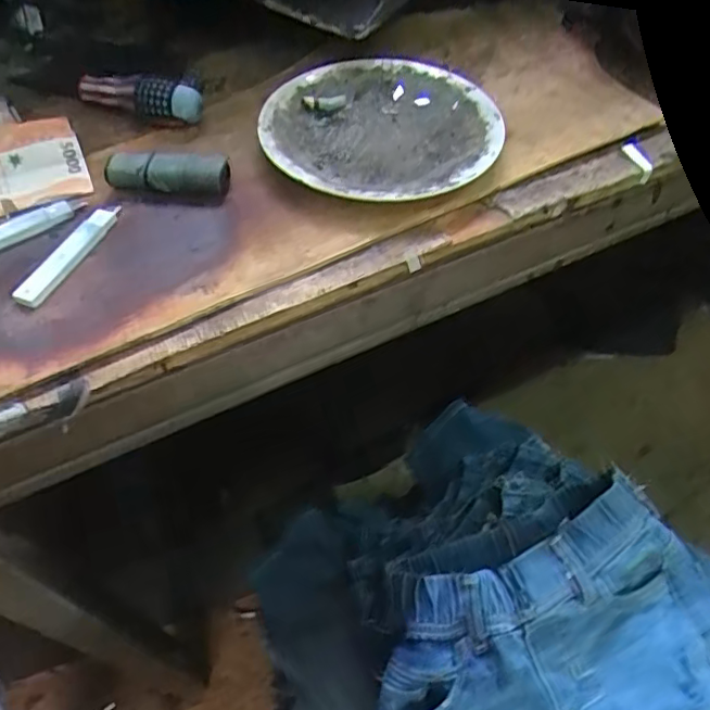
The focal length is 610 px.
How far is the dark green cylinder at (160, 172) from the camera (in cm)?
41.8
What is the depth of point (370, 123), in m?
0.447
